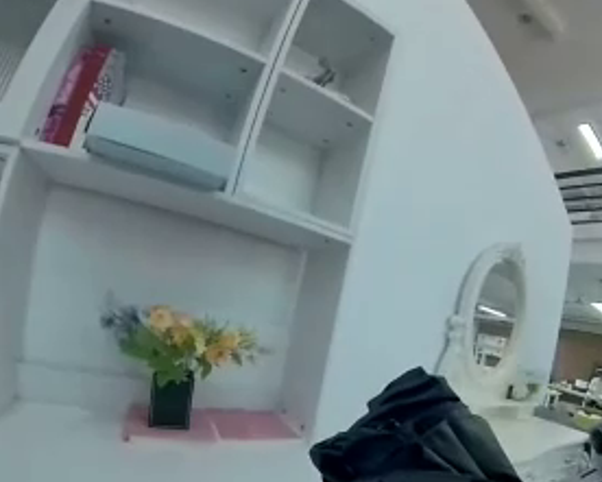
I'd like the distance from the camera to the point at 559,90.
~4152 mm
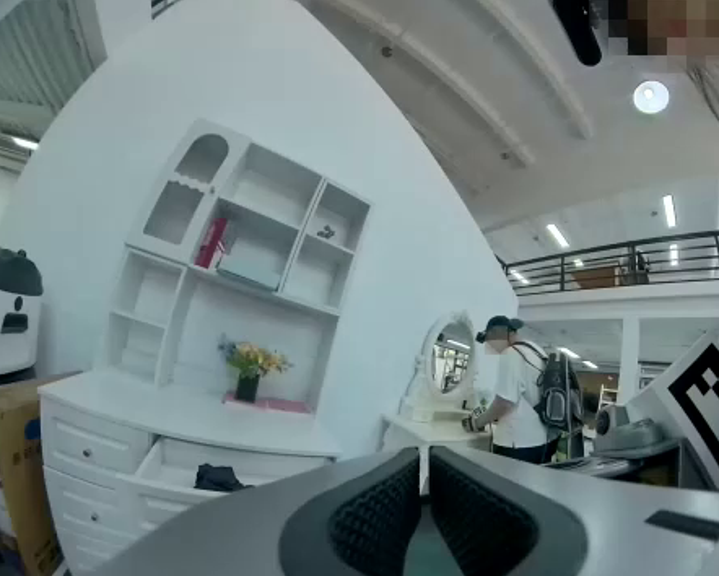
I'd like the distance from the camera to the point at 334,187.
~1288 mm
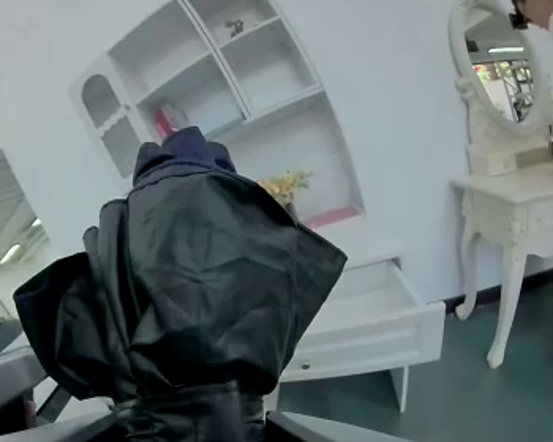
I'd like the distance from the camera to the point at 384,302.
~668 mm
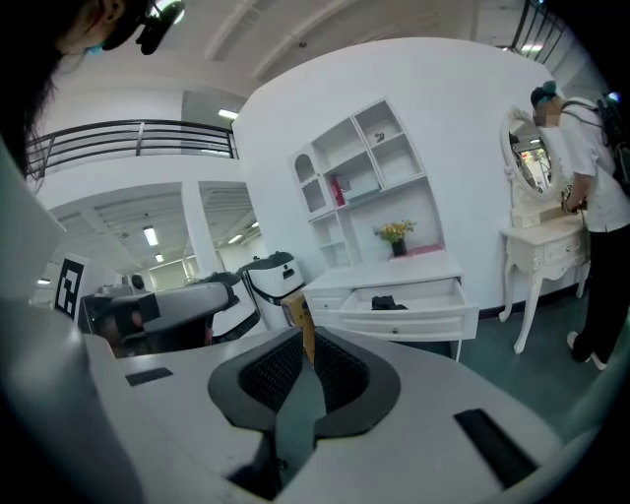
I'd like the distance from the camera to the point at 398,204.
~1078 mm
